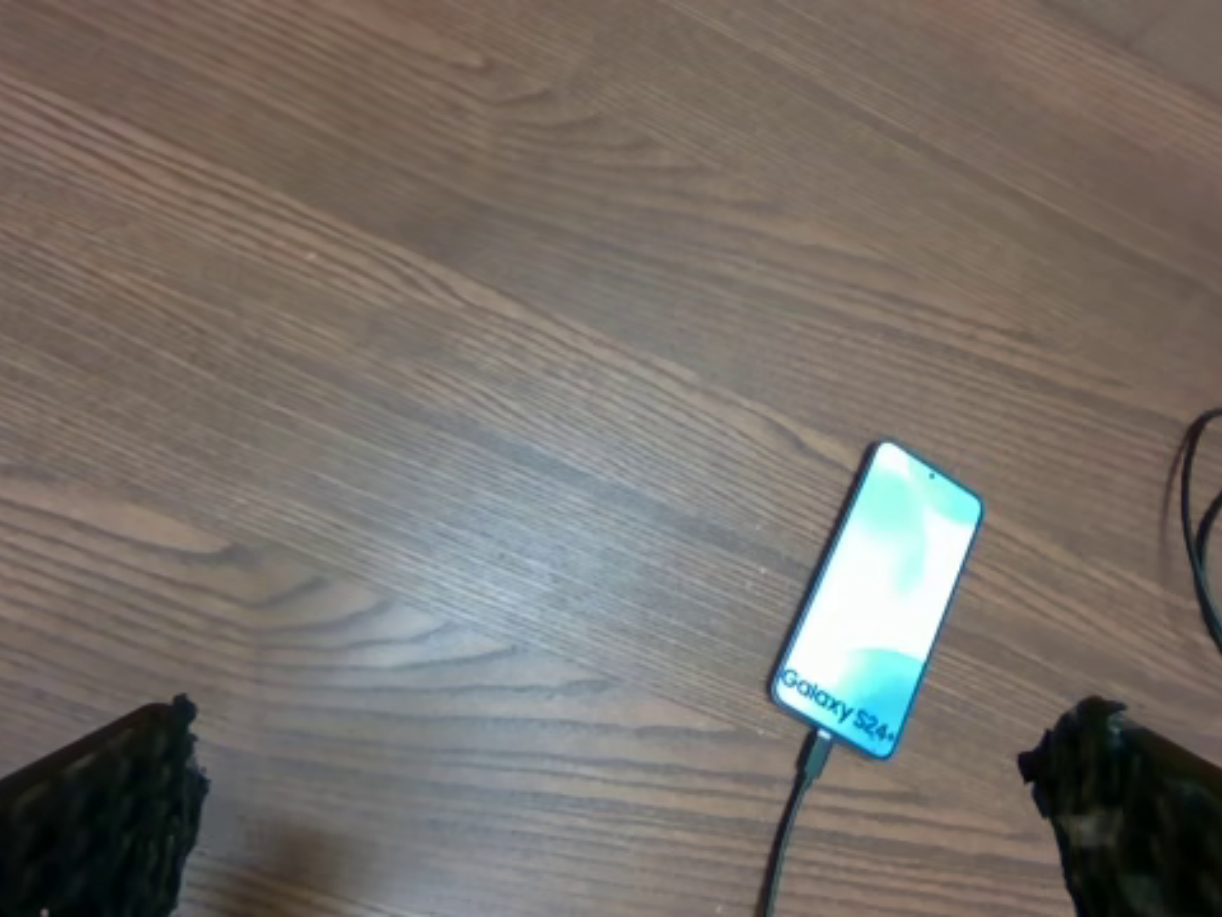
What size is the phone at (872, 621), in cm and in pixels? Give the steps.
Physical span: about 15.3 cm
Opposite edges: (827, 729), (936, 471)
Span in pixels = sqrt((936 - 827)^2 + (729 - 471)^2) = 280 px
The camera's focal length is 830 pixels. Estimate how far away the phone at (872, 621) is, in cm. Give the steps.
Depth = focal length * physical span / span in pixels = 830 * 15.3 / 280 = 45.4 cm
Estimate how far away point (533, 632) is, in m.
0.392
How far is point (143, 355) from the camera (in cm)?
36.8
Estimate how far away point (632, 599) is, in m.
0.408
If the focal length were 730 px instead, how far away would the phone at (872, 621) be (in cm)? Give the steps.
Depth = focal length * physical span / span in pixels = 730 * 15.3 / 280 = 39.9 cm
